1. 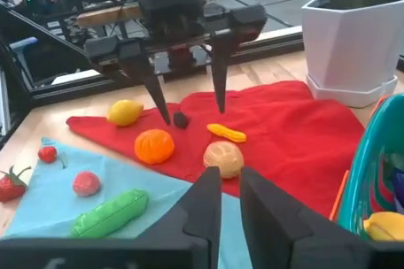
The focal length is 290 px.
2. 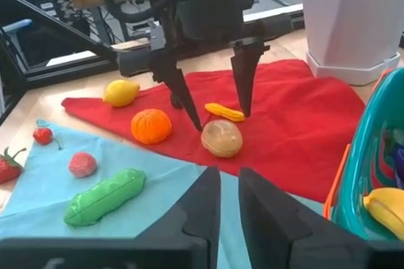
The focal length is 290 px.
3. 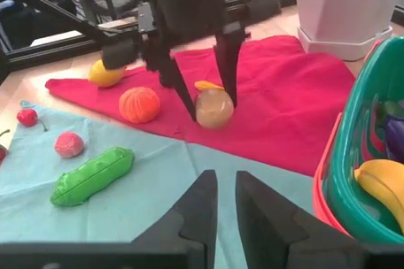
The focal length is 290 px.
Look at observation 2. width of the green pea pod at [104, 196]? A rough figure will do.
32 millimetres
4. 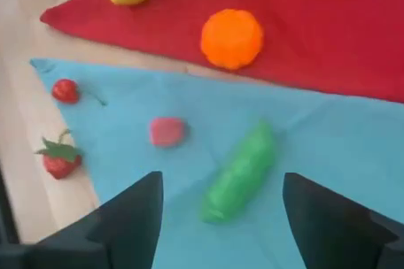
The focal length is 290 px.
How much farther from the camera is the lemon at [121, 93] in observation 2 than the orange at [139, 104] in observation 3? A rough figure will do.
99 millimetres
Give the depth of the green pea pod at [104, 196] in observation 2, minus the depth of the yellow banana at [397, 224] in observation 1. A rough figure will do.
70 millimetres
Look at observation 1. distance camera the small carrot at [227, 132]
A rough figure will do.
405 millimetres
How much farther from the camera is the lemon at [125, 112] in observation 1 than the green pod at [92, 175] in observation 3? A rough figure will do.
187 millimetres
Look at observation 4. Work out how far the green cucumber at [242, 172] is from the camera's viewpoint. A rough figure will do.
220 millimetres
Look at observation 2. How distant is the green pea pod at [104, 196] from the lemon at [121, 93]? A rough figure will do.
217 millimetres
